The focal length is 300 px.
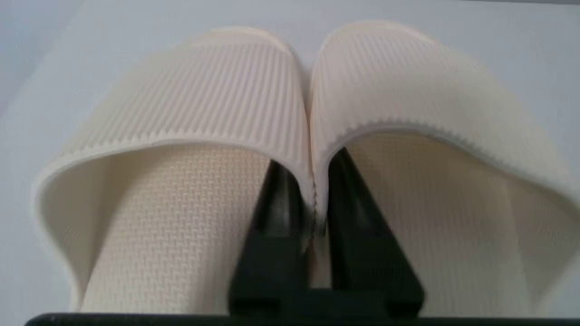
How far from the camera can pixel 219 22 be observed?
19.8cm

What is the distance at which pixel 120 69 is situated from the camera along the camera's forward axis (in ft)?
0.76

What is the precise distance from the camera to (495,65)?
0.21m

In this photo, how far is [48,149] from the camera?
0.19 metres

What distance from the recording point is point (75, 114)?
21.0 cm

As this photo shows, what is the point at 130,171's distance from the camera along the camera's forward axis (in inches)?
6.71
